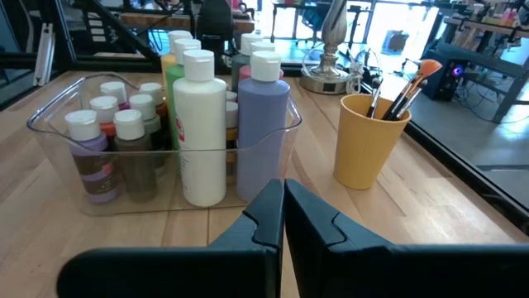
(1) Camera-to-tall white bottle seen at (199, 89) range?
Solution: 229 mm
(2) Hey, how wide's the tall white bottle seen at (199, 89)?
Solution: 45 mm
(3) How far is the lilac bottle seen at (263, 90) from me, looking through this camera?
Solution: 242 mm
